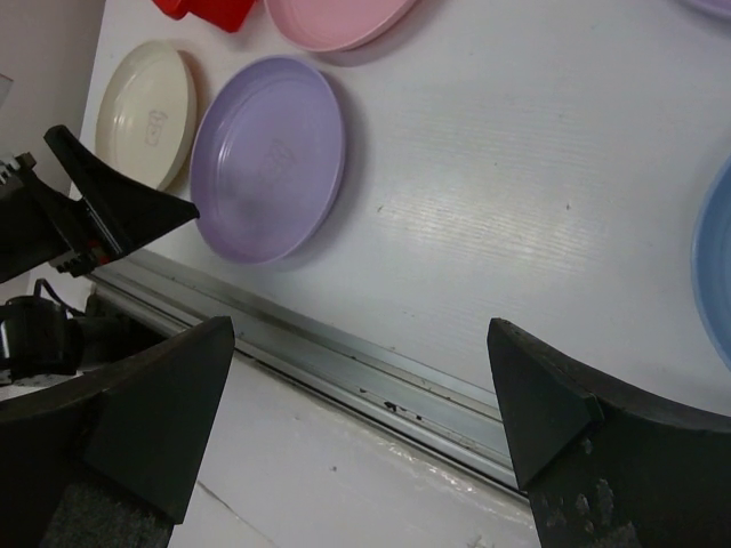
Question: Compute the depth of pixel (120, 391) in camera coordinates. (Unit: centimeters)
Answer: 9

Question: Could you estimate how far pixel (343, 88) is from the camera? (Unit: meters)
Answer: 0.40

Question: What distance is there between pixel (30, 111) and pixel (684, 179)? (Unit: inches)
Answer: 32

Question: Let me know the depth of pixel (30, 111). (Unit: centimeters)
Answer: 65

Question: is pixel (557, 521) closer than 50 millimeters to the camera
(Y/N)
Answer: N.

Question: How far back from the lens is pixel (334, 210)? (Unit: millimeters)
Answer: 396

